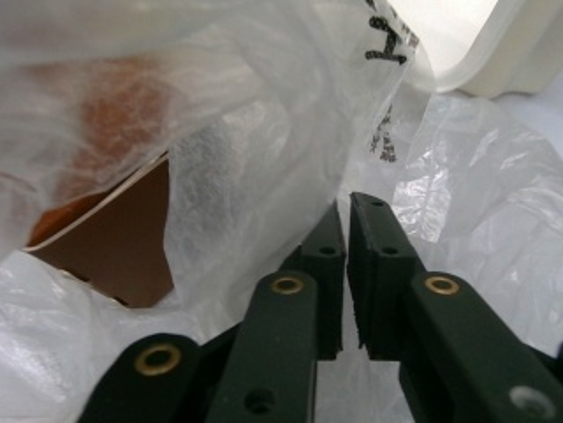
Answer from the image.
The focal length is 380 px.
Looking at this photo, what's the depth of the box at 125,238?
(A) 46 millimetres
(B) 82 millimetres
B
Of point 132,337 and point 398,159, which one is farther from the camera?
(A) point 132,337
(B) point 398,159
B
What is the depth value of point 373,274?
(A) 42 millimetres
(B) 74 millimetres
B
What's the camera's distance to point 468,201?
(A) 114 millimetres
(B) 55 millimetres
A
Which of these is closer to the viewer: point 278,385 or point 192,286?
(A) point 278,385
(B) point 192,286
A
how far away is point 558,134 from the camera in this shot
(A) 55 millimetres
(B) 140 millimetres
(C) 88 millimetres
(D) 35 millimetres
B
